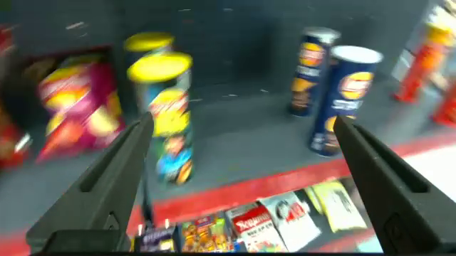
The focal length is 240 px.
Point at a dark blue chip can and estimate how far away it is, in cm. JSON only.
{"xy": [355, 60], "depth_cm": 39.0}
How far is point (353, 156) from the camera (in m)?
0.109
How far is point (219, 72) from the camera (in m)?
0.623
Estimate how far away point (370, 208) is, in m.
0.095
